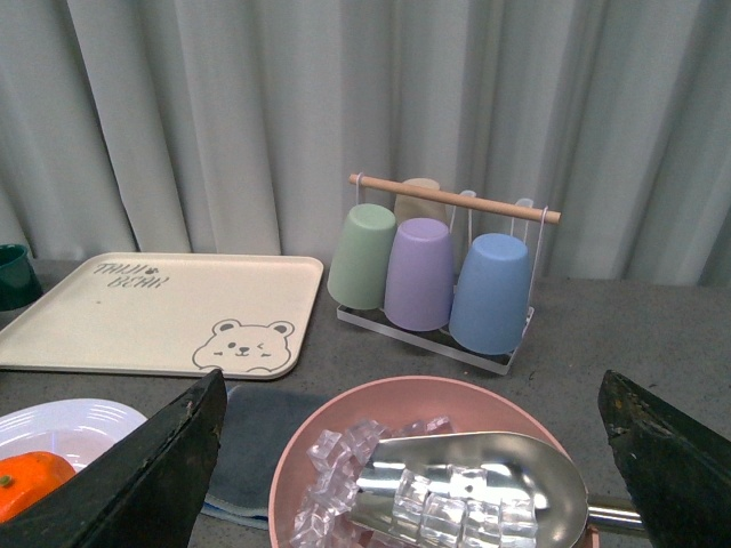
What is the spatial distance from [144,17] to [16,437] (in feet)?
1.647

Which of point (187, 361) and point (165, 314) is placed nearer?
point (187, 361)

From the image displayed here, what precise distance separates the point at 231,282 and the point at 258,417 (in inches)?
11.46

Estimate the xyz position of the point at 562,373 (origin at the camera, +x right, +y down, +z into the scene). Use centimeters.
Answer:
(22.2, 10.7, 51.3)

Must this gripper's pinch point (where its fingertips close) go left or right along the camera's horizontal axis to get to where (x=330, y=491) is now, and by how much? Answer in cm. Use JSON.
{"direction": "left", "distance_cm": 3.2}

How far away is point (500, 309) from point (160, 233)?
0.540 m

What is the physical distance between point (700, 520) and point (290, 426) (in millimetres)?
393

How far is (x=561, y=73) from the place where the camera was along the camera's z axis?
0.557m

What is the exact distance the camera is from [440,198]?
51.8cm

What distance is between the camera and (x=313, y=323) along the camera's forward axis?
0.598 metres

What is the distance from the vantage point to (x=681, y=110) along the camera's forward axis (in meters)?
0.589

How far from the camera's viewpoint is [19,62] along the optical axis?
57.5 centimetres

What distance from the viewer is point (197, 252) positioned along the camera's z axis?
748mm

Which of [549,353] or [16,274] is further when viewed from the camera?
[16,274]

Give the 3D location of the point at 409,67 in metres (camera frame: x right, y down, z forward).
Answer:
(0.057, -0.279, 0.597)

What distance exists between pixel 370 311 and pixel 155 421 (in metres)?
0.495

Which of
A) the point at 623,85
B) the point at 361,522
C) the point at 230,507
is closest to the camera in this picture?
the point at 361,522

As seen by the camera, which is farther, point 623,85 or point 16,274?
point 16,274

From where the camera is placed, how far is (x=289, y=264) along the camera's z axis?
728 mm

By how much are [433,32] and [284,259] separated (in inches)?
15.22

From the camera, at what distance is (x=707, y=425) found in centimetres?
44.9

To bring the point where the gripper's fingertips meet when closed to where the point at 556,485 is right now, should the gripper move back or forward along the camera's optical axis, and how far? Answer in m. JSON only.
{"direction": "forward", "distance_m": 0.178}

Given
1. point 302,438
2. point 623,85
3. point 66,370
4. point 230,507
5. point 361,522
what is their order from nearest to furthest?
point 361,522, point 302,438, point 230,507, point 66,370, point 623,85

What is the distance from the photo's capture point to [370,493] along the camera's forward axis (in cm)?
30.5

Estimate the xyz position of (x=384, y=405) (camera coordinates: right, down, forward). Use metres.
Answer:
(0.015, 0.102, 0.366)

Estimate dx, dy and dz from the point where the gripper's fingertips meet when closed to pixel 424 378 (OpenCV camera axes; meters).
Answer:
(0.039, 0.057, 0.267)

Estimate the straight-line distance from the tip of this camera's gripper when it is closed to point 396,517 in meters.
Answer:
0.232
